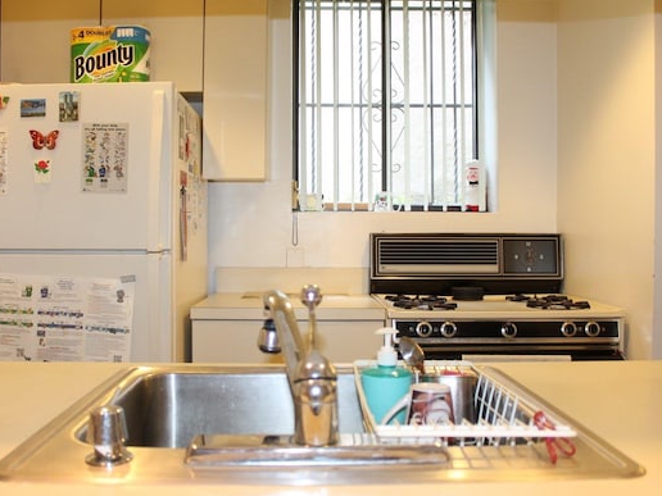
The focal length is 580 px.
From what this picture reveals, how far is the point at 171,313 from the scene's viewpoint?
207 centimetres

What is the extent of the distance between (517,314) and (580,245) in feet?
2.29

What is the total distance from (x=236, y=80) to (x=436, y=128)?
44.1 inches

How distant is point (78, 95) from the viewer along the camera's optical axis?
6.58ft

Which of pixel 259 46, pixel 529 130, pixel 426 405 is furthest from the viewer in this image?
pixel 529 130

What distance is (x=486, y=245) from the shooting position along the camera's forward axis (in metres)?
2.88

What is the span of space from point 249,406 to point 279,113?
79.8 inches

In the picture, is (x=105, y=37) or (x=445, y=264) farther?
(x=445, y=264)

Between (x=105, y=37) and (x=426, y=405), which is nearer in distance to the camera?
(x=426, y=405)

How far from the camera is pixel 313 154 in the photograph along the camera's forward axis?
302 centimetres

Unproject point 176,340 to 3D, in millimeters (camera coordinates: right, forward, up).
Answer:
(-569, 2104, -340)

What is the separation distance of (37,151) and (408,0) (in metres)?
2.04

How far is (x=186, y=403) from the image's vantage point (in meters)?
1.16

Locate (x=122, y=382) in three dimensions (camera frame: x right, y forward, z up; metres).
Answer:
(-0.39, 1.07, -0.25)

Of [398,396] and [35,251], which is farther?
[35,251]

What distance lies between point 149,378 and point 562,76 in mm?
2619

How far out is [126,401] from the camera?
40.4 inches

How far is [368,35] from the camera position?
3.05 metres

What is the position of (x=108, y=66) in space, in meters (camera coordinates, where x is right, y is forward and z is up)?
(-0.89, 2.28, 0.73)

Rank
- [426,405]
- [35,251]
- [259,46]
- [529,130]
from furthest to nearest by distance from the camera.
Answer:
[529,130], [259,46], [35,251], [426,405]

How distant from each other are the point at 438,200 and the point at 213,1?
1.47 metres

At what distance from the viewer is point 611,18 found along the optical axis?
95.9 inches

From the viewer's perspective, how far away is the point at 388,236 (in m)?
2.87
